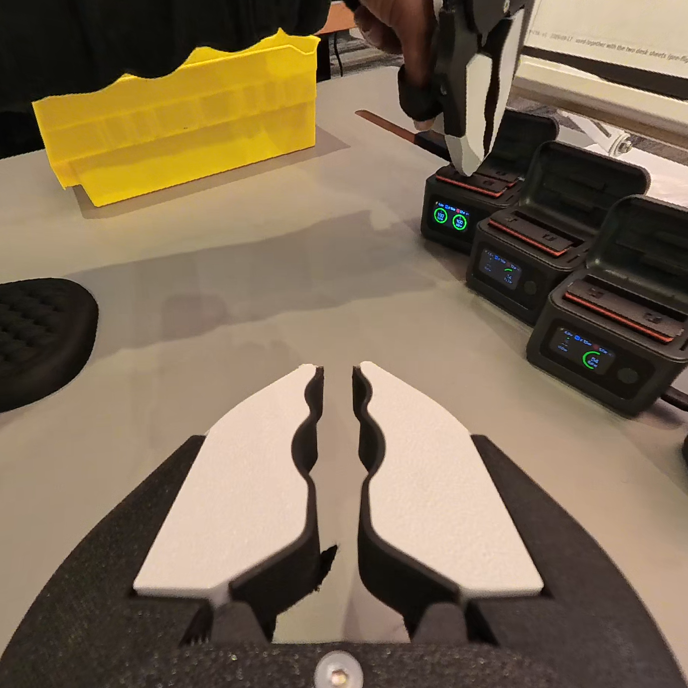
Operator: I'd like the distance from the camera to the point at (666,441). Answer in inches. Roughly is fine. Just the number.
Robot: 9
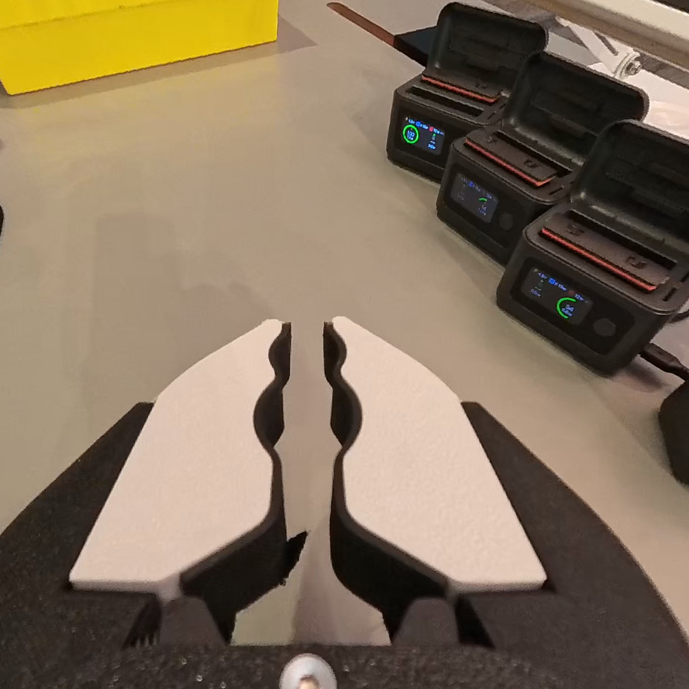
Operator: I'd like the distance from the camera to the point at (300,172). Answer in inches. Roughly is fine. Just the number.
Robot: 14
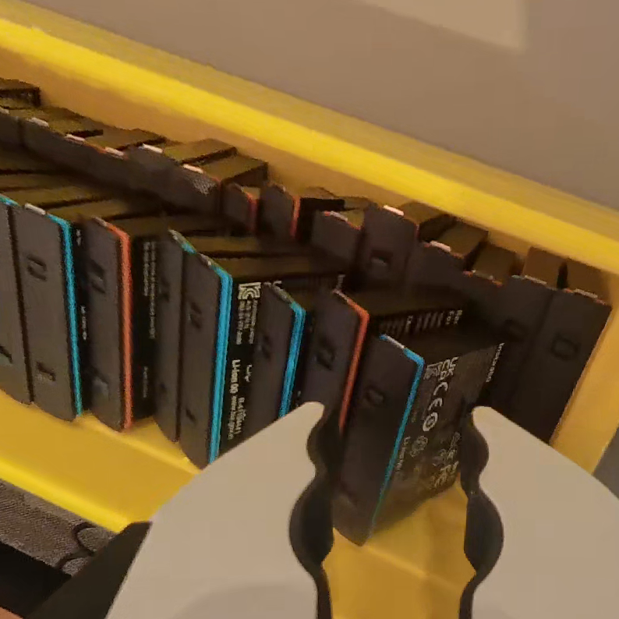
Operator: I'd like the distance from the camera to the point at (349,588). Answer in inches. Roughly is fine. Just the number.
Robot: 6
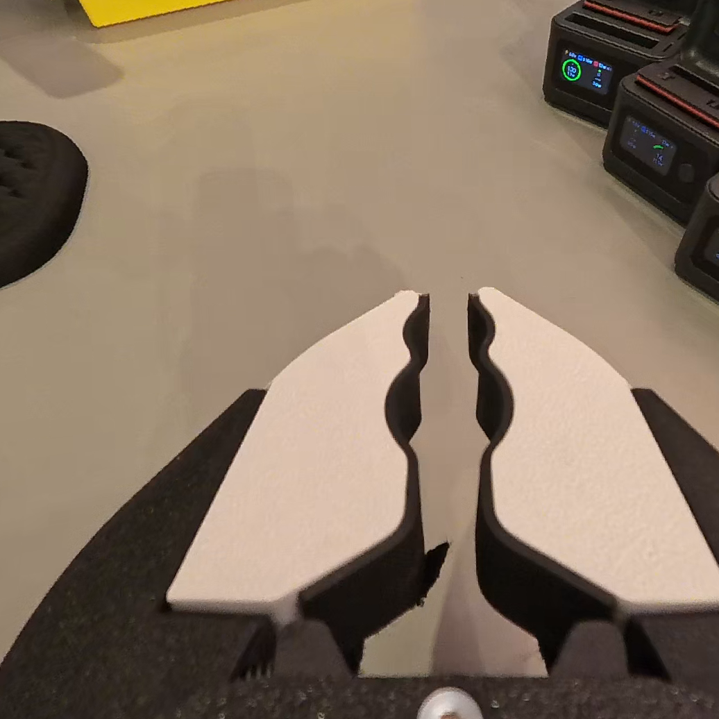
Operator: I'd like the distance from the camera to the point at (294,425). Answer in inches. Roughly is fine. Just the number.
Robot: 4
